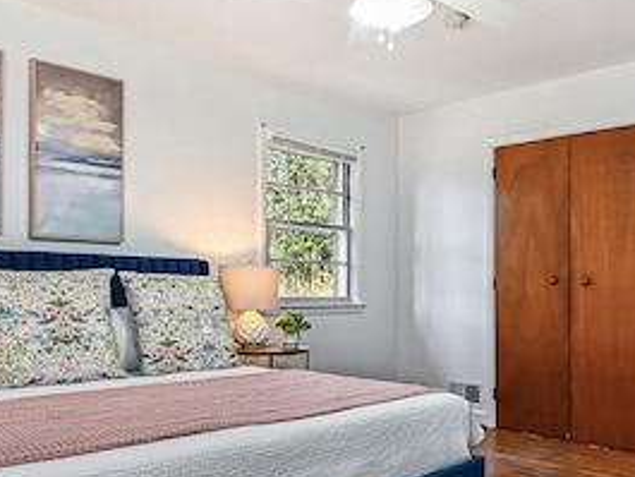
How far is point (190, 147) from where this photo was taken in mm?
4545

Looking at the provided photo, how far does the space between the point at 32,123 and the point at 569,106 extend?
3279 mm

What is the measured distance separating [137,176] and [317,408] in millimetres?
2359

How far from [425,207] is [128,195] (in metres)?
2.38

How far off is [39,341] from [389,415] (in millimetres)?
1627

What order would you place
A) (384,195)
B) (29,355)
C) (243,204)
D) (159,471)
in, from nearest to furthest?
(159,471), (29,355), (243,204), (384,195)

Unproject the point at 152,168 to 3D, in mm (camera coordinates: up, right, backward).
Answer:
(397, -950, -4363)

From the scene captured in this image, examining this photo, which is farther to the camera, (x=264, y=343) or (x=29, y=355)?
(x=264, y=343)

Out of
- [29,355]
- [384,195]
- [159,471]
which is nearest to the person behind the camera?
[159,471]

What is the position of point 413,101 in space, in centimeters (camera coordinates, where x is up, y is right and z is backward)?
(103, 76, -542)

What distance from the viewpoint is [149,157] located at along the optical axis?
14.3ft

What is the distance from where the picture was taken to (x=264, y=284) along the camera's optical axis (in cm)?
440

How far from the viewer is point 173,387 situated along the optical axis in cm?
290

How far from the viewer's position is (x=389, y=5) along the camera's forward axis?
2.84 metres

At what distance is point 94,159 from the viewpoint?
4100 millimetres

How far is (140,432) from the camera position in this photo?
2000 mm

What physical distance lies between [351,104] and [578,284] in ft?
7.21

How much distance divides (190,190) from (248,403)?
7.55 feet

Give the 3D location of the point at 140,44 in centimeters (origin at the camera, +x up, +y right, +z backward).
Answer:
(111, -100, -434)

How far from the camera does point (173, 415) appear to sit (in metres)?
2.23

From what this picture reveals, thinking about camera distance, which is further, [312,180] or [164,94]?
[312,180]

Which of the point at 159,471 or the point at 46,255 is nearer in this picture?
the point at 159,471

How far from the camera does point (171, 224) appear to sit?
442 cm
